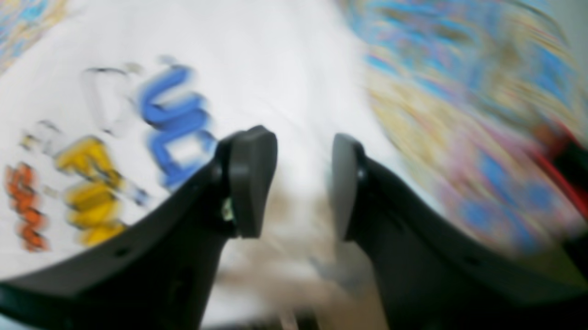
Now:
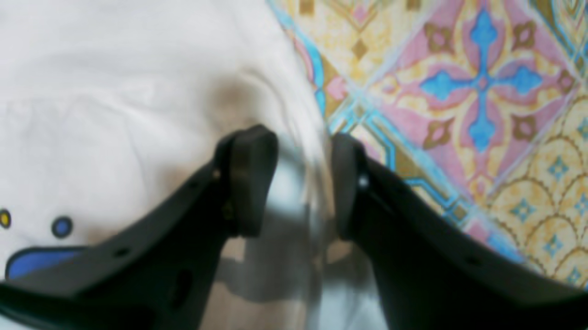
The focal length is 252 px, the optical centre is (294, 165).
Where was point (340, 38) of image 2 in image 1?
out of view
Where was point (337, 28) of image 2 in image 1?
out of view
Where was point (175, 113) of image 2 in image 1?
out of view
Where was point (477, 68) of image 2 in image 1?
out of view
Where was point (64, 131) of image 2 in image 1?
[162, 20]
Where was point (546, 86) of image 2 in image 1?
out of view
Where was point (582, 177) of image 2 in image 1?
out of view
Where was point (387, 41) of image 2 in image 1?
out of view
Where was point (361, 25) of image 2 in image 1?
out of view
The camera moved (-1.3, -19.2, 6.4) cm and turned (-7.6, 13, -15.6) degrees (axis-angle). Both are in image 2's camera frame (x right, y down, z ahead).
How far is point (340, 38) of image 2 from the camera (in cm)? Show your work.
In image 1: out of view, so can't triangulate
Estimated depth: about 12.9 cm
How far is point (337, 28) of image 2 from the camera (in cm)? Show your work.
In image 1: out of view, so can't triangulate
Estimated depth: about 12.9 cm
